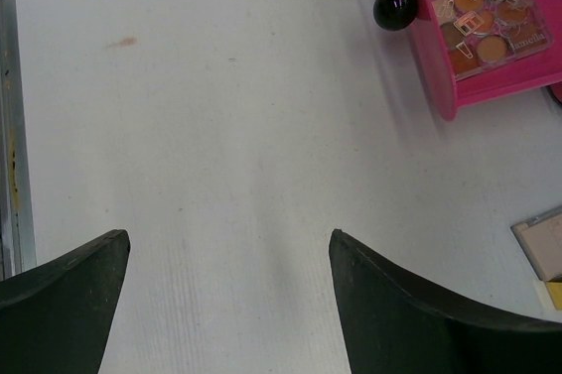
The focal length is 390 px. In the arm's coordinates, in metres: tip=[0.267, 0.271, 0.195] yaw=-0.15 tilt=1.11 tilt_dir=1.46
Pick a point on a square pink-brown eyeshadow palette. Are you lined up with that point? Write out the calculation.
Square pink-brown eyeshadow palette: at (483, 19)
Spot straight below the gripper: (250, 265)
Gap right in the picture ≈ 0.168 m
Gap up in the picture ≈ 0.170 m
Picture right, in the arm's axes = (cos(yaw), sin(yaw)) = (cos(-0.15), sin(-0.15)) = (0.989, -0.149)
Picture up, in the arm's axes = (-sin(yaw), cos(yaw)) = (0.149, 0.989)
Move = gap right * picture right + gap up * picture up = 0.168 * (0.989, -0.149) + 0.170 * (0.149, 0.989) = (0.191, 0.143) m
Goal = tip + move = (0.267, 0.271) + (0.191, 0.143) = (0.458, 0.414) m
Length of the move = sqrt(0.191^2 + 0.143^2) = 0.239 m
Lined up (within 0.02 m)? 0.239 >= 0.02, so no
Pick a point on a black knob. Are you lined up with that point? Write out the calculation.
Black knob: at (395, 4)
Spot straight below the gripper: (250, 265)
Gap right in the picture ≈ 0.103 m
Gap up in the picture ≈ 0.173 m
Picture right, in the arm's axes = (cos(yaw), sin(yaw)) = (cos(-0.15), sin(-0.15)) = (0.989, -0.149)
Picture up, in the arm's axes = (-sin(yaw), cos(yaw)) = (0.149, 0.989)
Move = gap right * picture right + gap up * picture up = 0.103 * (0.989, -0.149) + 0.173 * (0.149, 0.989) = (0.128, 0.156) m
Goal = tip + move = (0.267, 0.271) + (0.128, 0.156) = (0.395, 0.427) m
Length of the move = sqrt(0.128^2 + 0.156^2) = 0.202 m
Lined up (within 0.02 m)? 0.202 >= 0.02, so no
